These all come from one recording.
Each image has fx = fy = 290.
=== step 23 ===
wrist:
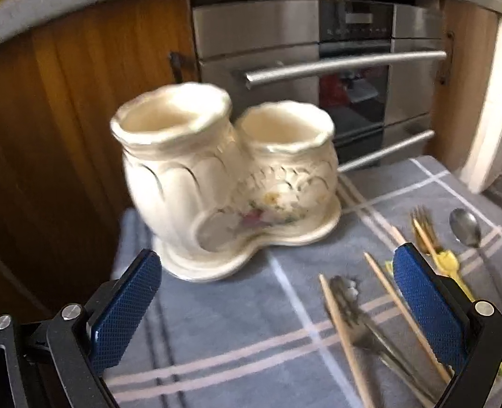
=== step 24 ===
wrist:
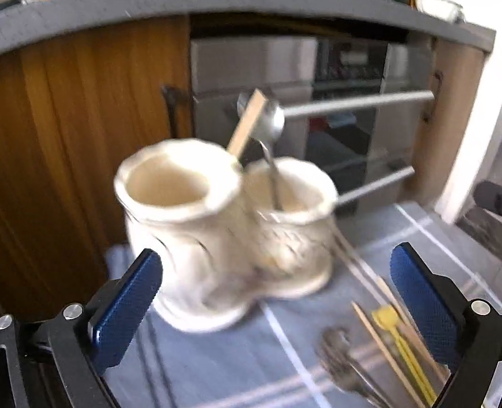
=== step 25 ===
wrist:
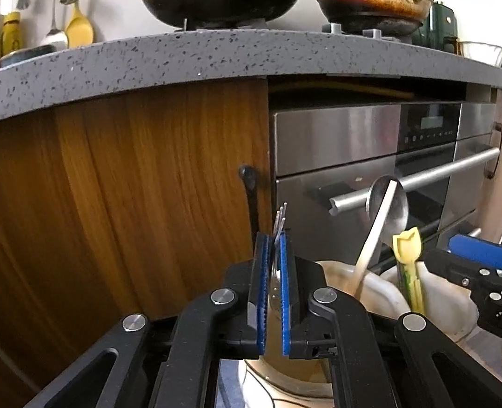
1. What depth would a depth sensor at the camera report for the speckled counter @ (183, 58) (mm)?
209 millimetres
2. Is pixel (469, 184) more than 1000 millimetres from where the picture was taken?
no
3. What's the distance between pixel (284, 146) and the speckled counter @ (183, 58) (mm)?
150 millimetres
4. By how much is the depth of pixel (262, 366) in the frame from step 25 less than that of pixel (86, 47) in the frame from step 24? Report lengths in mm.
150 millimetres
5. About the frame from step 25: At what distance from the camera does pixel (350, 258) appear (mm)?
441 millimetres
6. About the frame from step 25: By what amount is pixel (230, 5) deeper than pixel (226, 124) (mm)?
121 millimetres
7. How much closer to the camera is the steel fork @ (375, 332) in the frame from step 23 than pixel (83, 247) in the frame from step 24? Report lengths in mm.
211 millimetres
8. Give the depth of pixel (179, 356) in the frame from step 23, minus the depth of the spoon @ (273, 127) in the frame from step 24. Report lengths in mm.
-43 millimetres
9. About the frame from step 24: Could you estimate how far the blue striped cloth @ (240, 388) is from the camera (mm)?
211 millimetres
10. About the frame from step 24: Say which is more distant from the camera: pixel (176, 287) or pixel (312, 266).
pixel (312, 266)
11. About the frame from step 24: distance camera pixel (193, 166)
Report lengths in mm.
211 millimetres
